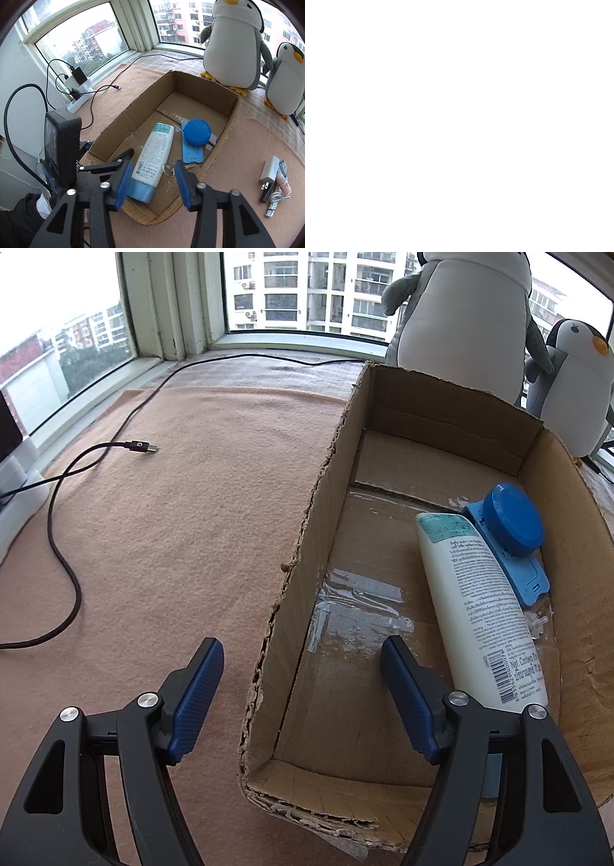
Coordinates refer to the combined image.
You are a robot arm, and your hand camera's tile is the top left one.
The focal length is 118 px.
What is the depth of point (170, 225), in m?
0.153
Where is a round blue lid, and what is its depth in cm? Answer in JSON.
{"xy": [197, 133], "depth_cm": 19.3}
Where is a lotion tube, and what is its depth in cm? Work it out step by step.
Location: (153, 152)
Opposite edges: (139, 156), (164, 166)
Apparent size = sqrt((164 - 139)^2 + (166 - 156)^2) = 27 px
Real size ≈ 4.4 cm
Depth = focal length * real size / apparent size = 118 * 4.4 / 27 = 19.2 cm
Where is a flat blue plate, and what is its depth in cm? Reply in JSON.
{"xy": [192, 152], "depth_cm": 19.8}
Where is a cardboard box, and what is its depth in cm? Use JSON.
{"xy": [233, 116], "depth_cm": 16.4}
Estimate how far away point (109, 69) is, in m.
0.446
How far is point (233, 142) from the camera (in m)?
0.195
